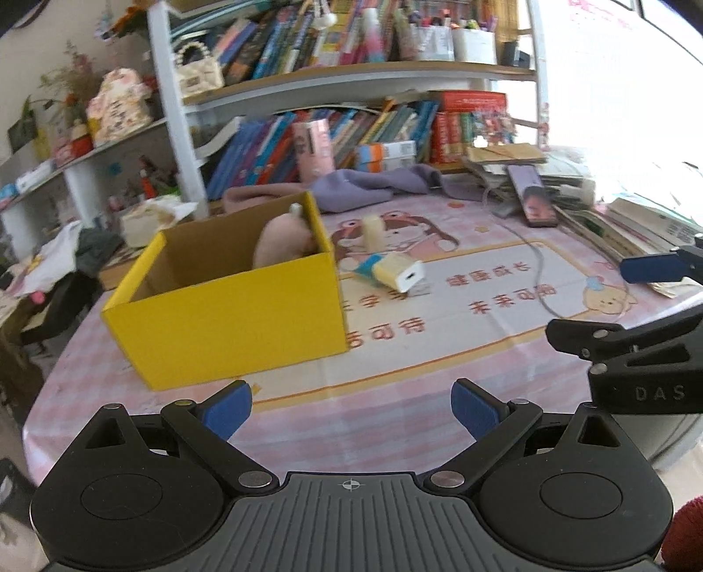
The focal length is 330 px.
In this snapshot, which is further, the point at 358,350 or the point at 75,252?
the point at 75,252

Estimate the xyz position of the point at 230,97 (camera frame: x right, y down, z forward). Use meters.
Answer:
(-0.306, -0.512, 0.656)

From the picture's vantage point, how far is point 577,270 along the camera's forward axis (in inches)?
16.20

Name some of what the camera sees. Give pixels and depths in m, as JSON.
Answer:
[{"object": "yellow cardboard box", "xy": [229, 313], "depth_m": 0.282}, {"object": "pale cream cylinder", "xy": [371, 231], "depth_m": 0.493}]

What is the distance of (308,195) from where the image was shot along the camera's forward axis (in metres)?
0.433

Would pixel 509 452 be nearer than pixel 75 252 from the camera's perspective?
Yes

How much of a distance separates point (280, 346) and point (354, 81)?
2.673 ft

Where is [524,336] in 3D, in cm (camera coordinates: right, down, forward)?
(18.9, 3.6, 32.6)

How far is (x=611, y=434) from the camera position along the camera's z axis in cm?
6.3

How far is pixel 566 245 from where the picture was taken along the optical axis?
18.66 inches

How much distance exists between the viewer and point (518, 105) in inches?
32.73

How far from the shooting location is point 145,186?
2.195 feet

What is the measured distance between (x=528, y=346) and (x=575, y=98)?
1.274 metres

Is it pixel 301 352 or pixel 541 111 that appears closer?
pixel 301 352

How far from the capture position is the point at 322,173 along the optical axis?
719 millimetres

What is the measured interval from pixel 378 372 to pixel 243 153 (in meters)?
0.685

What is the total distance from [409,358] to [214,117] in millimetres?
927

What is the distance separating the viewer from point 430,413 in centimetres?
28.0
